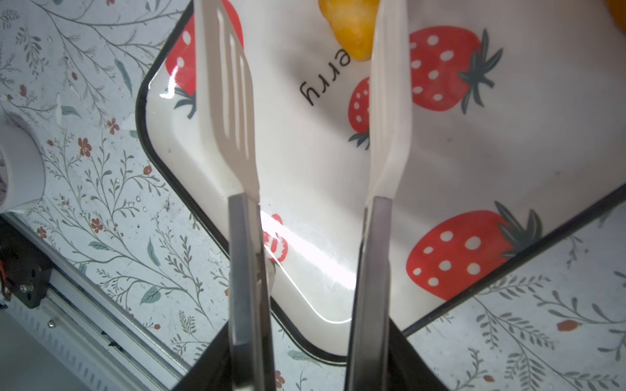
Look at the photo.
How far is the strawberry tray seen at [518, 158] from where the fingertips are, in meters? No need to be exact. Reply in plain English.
Measured from the fingertips, the strawberry tray seen at [518, 158] is 0.15 meters away.

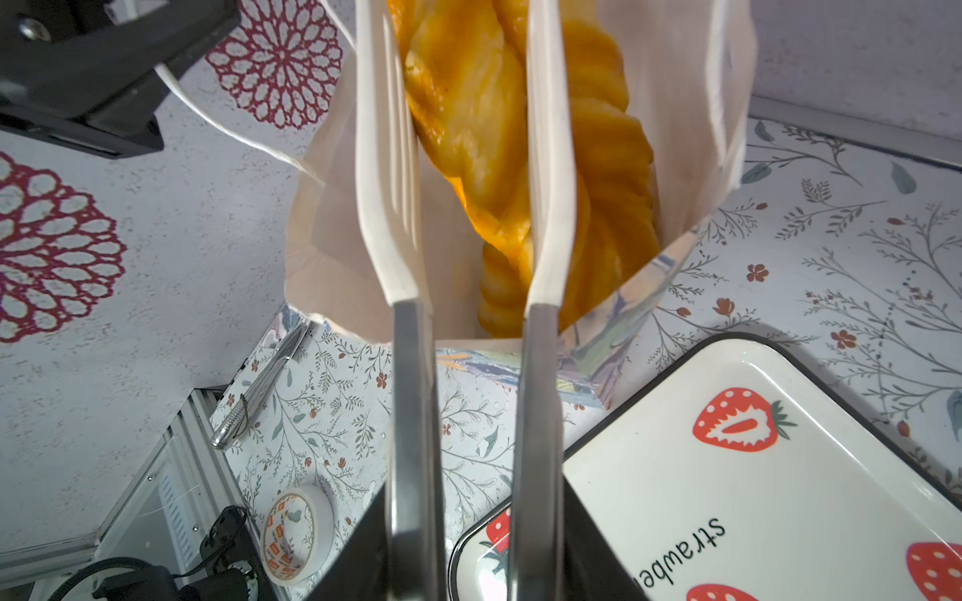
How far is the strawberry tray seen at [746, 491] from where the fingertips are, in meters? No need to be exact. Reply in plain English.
Measured from the fingertips, the strawberry tray seen at [746, 491] is 0.28 meters away.

